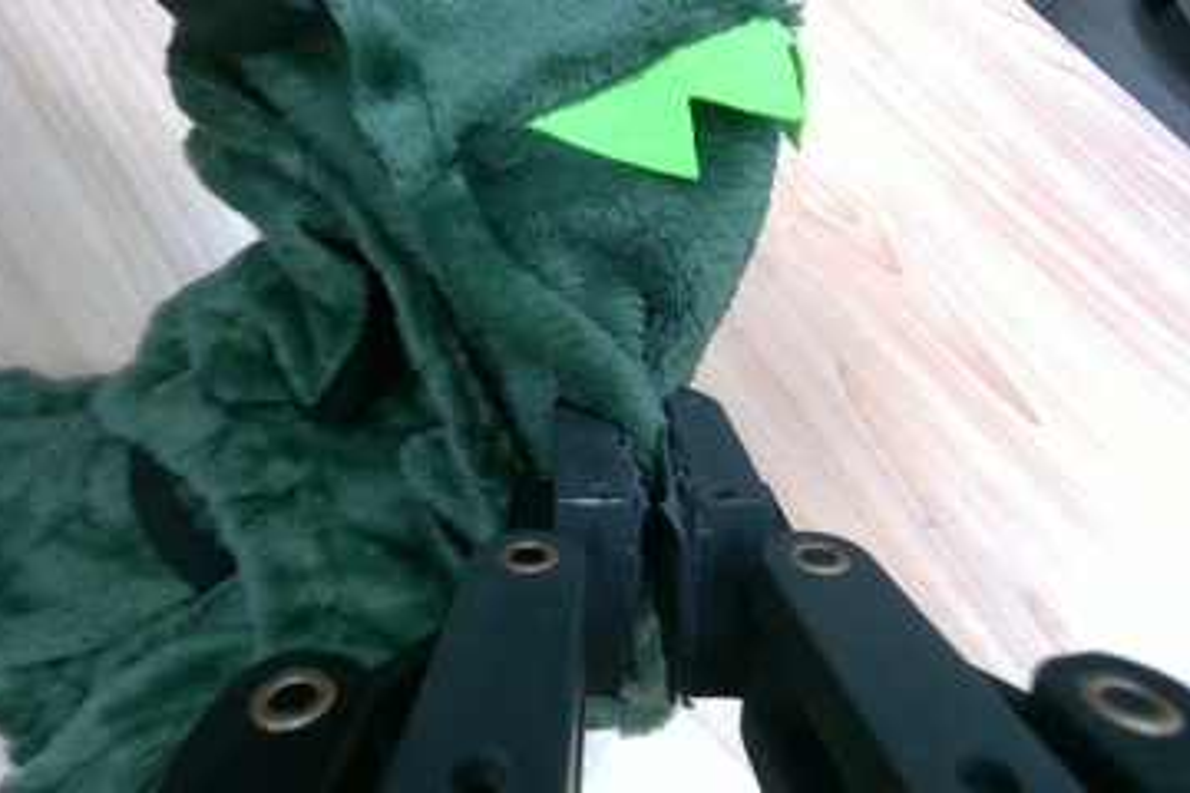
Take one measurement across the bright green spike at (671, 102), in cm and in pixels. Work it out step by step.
Physical span ≈ 1.4 cm
Edge pixels: (657, 63), (697, 169)
Apparent span = √((697 - 657)² + (169 - 63)²) = 113 px
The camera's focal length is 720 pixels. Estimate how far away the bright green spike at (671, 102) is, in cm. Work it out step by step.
Distance from the camera = focal length × physical span / apparent span = 720 × 1.4 / 113 = 8.9 cm
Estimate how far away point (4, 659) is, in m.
0.147
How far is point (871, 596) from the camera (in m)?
0.063
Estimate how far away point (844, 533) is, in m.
0.220
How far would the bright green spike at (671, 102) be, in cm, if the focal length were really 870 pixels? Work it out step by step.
Distance from the camera = focal length × physical span / apparent span = 870 × 1.4 / 113 = 10.8 cm
